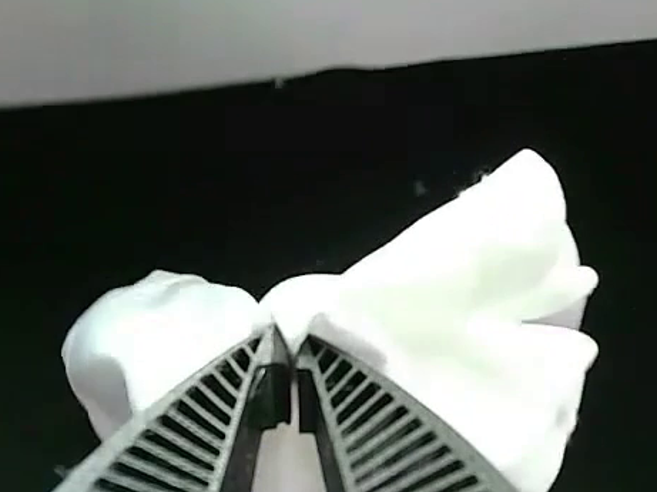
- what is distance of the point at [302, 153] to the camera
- 0.482 m.
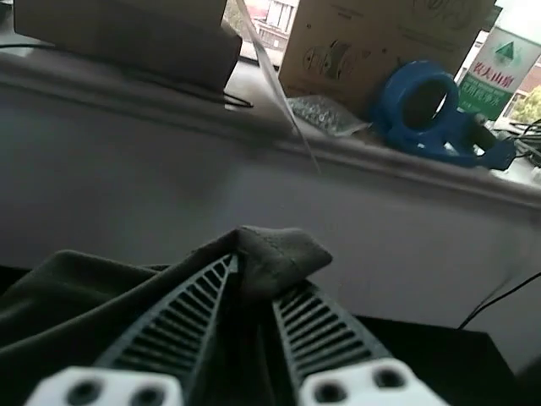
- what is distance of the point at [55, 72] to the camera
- 0.359 m.
